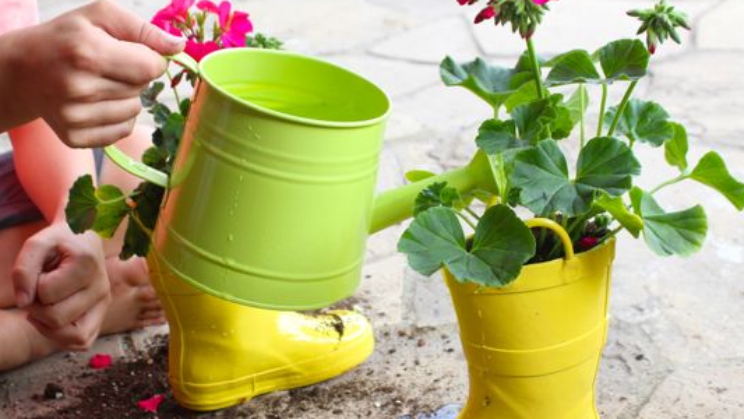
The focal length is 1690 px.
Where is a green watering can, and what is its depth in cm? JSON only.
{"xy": [278, 180], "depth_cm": 100.0}
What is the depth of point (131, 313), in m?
1.36
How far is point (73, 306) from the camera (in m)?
1.22
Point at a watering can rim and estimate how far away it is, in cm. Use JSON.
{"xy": [271, 112], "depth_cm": 98.1}
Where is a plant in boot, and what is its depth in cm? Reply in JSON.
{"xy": [536, 240], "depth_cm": 107.9}
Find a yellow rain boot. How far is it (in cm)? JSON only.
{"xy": [507, 409], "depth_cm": 109.2}
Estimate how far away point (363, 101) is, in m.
1.06
